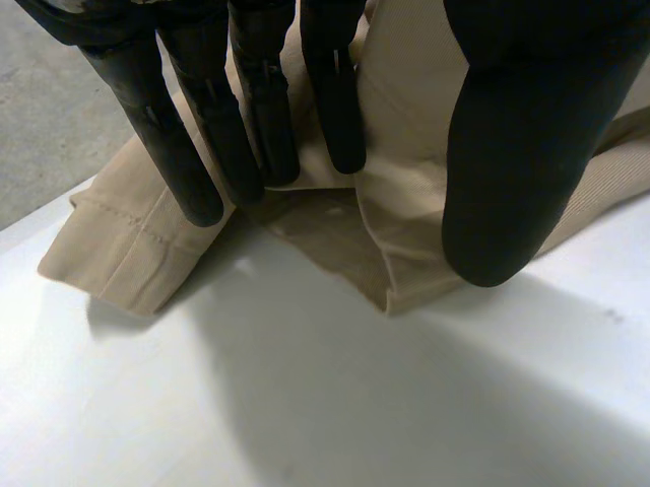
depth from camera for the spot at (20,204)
20.2in

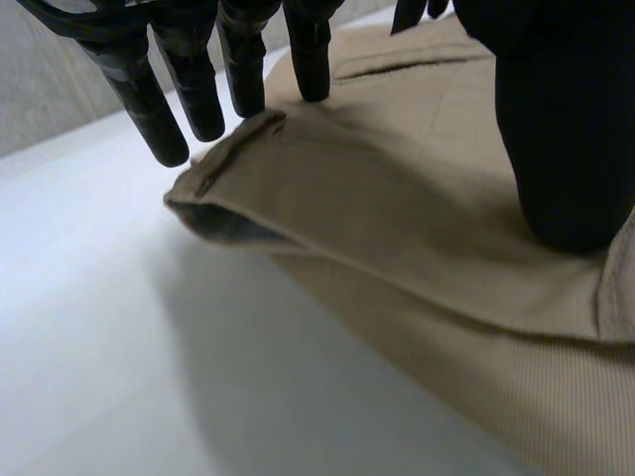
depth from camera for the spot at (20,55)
17.8in

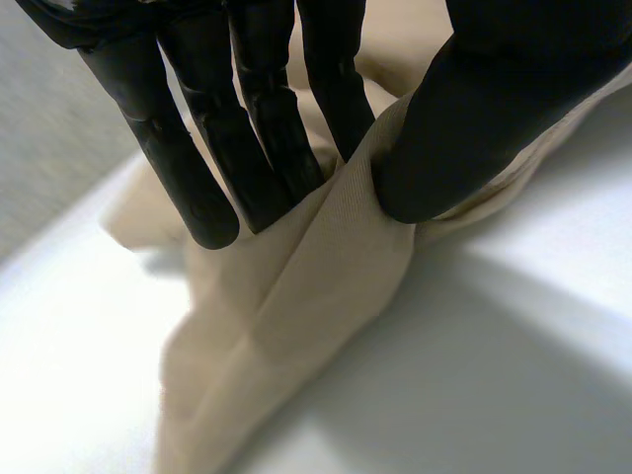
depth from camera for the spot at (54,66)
21.5in

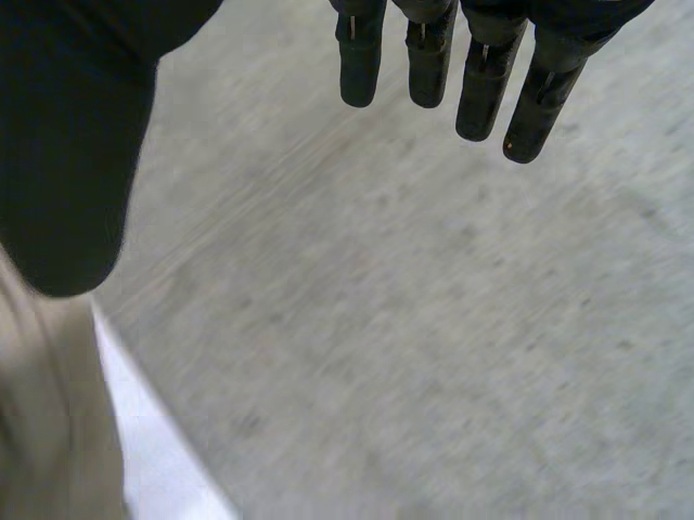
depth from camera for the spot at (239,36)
22.1in

